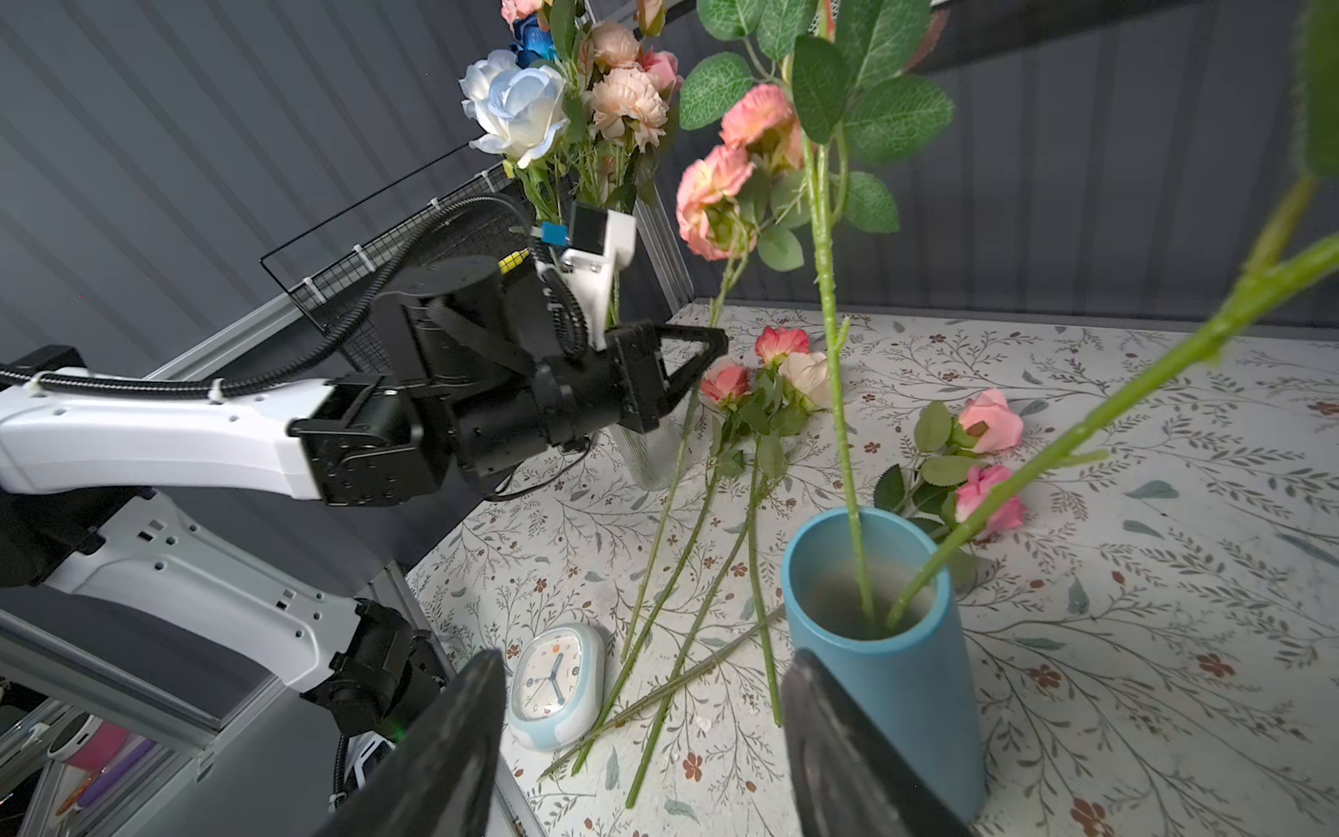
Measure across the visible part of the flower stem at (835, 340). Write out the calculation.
Physical size ≈ 21.0 cm
Edges: (815, 143), (863, 612)
Size in the image = sqrt((863 - 815)^2 + (612 - 143)^2) = 471 px
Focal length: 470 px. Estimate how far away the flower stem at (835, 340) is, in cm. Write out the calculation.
Distance = focal length * physical size / size in the image = 470 * 21.0 / 471 = 21.0 cm
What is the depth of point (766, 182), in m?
0.257
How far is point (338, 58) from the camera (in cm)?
60.2
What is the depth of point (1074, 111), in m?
0.460
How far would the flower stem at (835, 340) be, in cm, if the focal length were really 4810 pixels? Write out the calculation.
Distance = focal length * physical size / size in the image = 4810 * 21.0 / 471 = 214.5 cm
